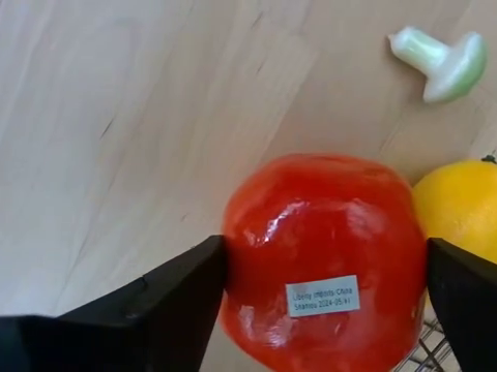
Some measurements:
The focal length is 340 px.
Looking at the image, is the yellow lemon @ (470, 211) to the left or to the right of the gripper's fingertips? right
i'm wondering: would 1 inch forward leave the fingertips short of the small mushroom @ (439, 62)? yes
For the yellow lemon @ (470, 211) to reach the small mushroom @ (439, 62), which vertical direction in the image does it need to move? up
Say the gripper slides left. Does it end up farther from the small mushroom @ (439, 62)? yes
